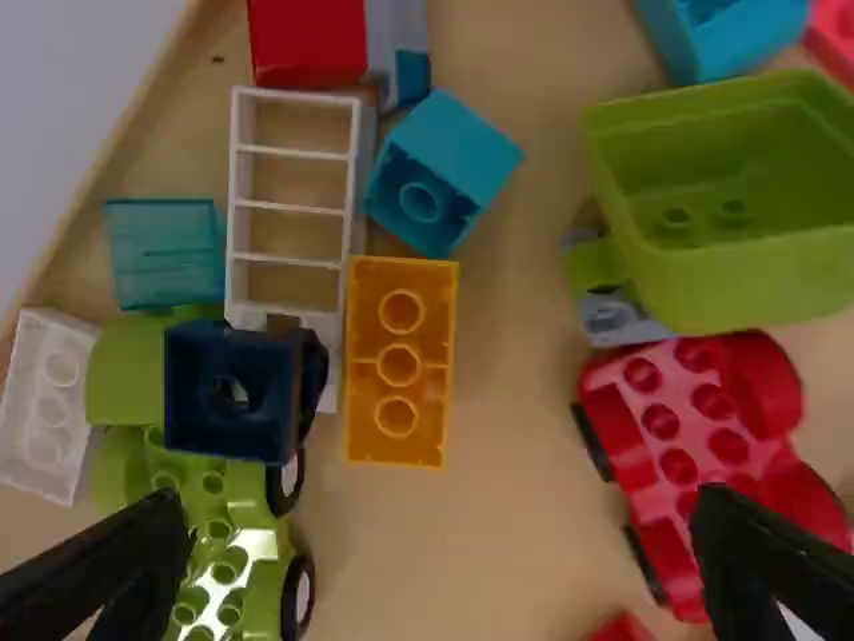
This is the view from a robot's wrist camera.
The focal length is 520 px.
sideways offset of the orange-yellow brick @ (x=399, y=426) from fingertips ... Left by 1.2 cm
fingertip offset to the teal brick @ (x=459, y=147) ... Right by 0.5 cm, up by 5.3 cm and forward by 8.2 cm
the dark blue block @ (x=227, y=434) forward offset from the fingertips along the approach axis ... 4.3 cm
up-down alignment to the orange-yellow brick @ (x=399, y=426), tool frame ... Down by 2.6 cm
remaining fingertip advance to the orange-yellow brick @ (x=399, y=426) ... 6.1 cm
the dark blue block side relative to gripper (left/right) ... Left
